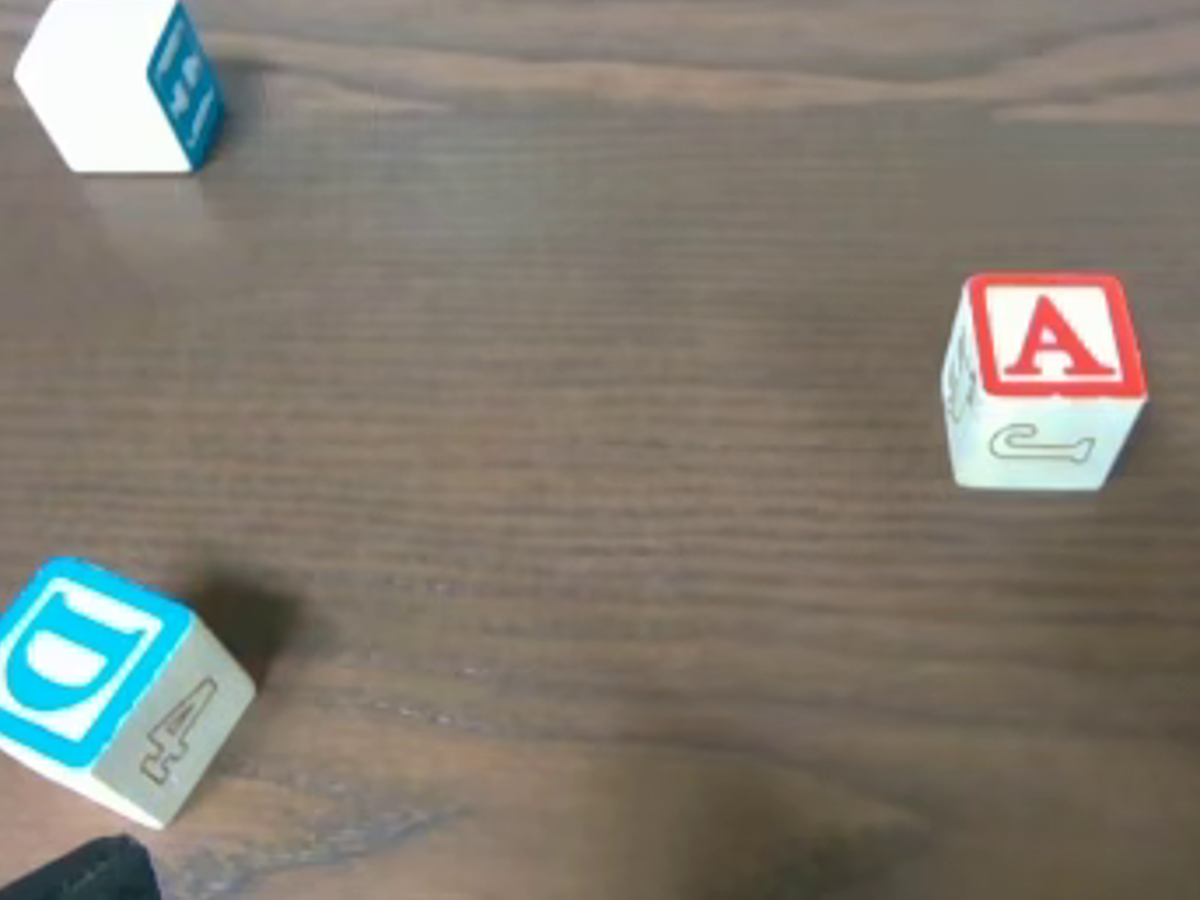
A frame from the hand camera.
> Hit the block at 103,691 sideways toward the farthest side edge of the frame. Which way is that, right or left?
right
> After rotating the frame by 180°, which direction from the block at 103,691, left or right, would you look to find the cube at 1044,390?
left
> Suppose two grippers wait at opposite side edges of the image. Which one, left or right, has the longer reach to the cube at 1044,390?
left
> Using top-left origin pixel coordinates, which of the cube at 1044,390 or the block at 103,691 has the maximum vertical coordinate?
the block
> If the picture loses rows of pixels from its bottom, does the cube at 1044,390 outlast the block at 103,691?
yes
